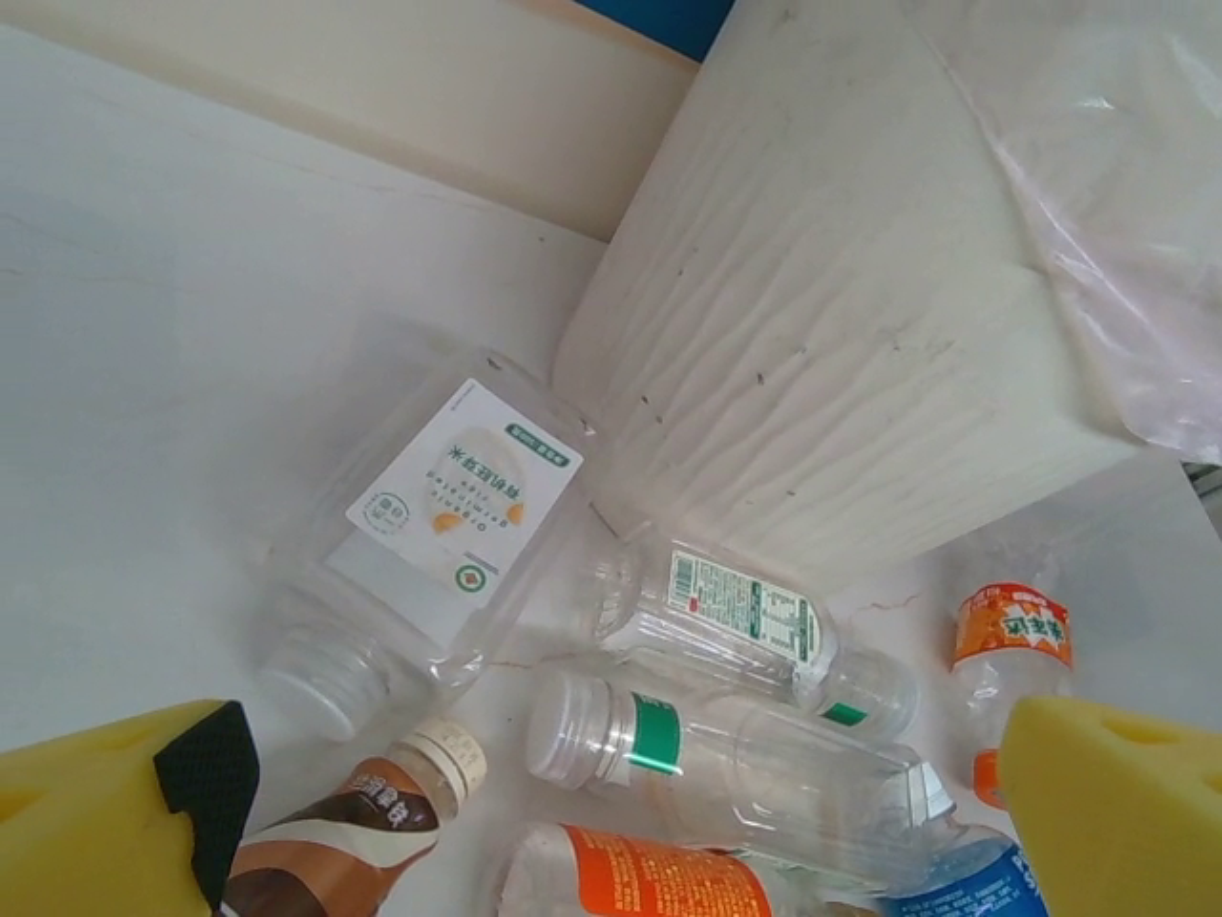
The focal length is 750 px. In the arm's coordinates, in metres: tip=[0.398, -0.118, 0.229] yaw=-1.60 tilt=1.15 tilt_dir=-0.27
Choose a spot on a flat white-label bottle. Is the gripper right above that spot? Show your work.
Flat white-label bottle: at (430, 526)
Going straight down, the gripper lands at: (356, 894)
Offset right in the image ≈ 0.002 m
Offset up in the image ≈ 0.118 m
Image right, in the arm's axes = (cos(yaw), sin(yaw)) = (cos(-1.60), sin(-1.60)) = (-0.029, -1.000)
Image up, in the arm's axes = (-sin(yaw), cos(yaw)) = (1.000, -0.029)
Move = offset right · image right + offset up · image up = 0.002 · (-0.029, -1.000) + 0.118 · (1.000, -0.029) = (0.118, -0.005) m
New position = tip + move = (0.398, -0.118) + (0.118, -0.005) = (0.516, -0.123) m
Distance to move = √(0.118² + (-0.005)²) = 0.118 m
Lined up (within 0.02 m)? 0.118 ≥ 0.02, so no
